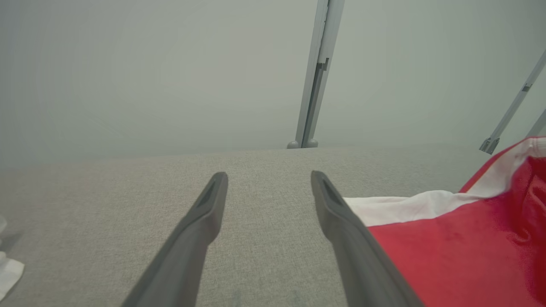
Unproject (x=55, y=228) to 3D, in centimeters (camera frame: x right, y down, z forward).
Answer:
(-22.5, 6.7, 20.4)

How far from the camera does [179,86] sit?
53.8 centimetres

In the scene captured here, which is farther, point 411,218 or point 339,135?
point 339,135

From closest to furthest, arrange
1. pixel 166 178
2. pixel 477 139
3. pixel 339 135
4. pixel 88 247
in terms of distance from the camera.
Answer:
pixel 88 247 → pixel 166 178 → pixel 339 135 → pixel 477 139

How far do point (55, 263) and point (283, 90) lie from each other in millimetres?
587

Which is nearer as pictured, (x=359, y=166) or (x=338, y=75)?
(x=359, y=166)

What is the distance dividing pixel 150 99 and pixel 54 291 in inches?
19.18

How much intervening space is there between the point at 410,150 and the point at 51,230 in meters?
0.588

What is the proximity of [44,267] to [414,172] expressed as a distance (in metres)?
0.489

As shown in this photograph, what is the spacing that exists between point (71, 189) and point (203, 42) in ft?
1.368

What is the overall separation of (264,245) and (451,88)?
961mm

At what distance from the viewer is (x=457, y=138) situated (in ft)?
3.038

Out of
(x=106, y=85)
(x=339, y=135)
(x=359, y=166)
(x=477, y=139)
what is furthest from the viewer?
(x=477, y=139)

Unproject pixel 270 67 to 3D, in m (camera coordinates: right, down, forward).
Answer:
(-0.010, -0.267, 0.575)

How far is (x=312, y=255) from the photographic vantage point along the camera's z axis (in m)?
0.200

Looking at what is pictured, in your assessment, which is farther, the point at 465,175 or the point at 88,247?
the point at 465,175

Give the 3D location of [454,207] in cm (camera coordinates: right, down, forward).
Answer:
(23.1, 5.6, 26.2)

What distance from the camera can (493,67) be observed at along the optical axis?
2.506 ft

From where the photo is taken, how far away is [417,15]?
0.596 m

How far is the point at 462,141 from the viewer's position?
949 millimetres

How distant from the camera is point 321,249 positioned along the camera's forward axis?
0.207 m

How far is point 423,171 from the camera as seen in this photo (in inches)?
14.36

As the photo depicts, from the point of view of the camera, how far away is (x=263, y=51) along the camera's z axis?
550mm
